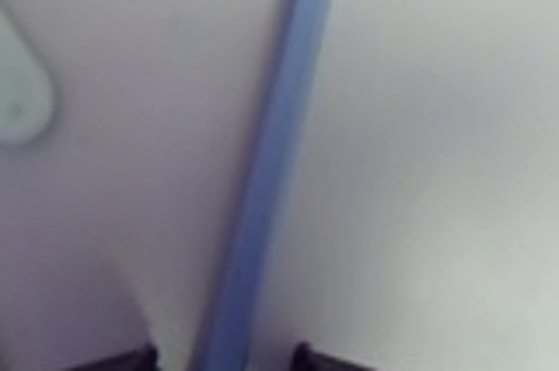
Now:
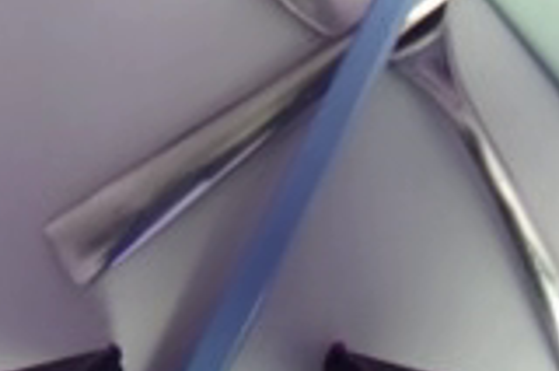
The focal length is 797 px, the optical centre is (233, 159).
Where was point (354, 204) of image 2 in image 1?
out of view
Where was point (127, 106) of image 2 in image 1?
out of view
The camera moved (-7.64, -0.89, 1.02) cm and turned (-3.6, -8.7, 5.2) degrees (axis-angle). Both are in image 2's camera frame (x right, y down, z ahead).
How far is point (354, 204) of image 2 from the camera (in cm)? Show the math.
Same point in image 1: out of view, so can't triangulate
Depth: about 11.3 cm
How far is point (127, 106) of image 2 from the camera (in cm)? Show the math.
Same point in image 1: out of view, so can't triangulate
Depth: about 11.6 cm
